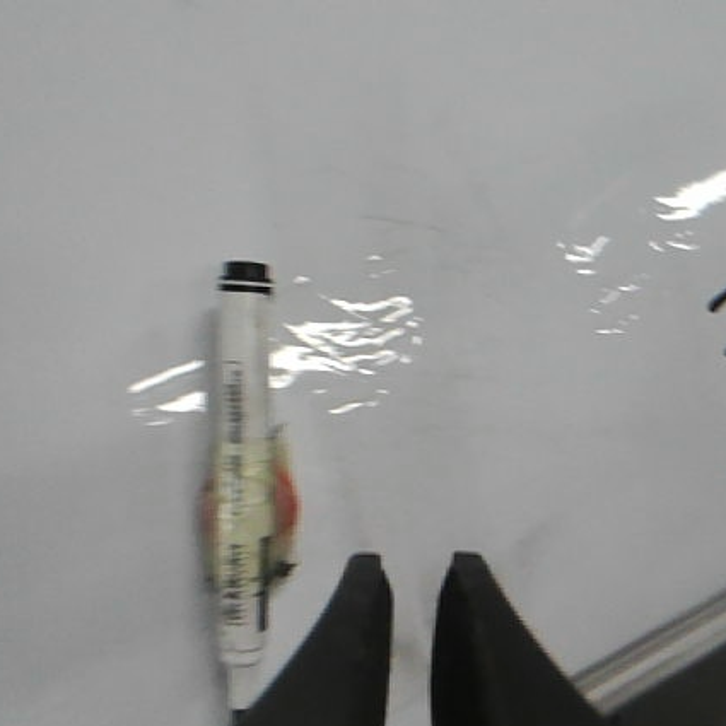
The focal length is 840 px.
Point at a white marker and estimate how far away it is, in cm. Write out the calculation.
Position in the image: (245, 444)
Opposite edges: (217, 489), (272, 489)
Span in pixels = 272 - 217 = 55 px
Real span: about 1.6 cm
Depth = focal length * real span / span in pixels = 840 * 1.6 / 55 = 24.4 cm
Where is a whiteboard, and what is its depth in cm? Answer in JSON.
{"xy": [503, 204], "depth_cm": 29.8}
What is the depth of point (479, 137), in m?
0.293
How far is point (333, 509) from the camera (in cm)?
28.0
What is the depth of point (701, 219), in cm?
32.8
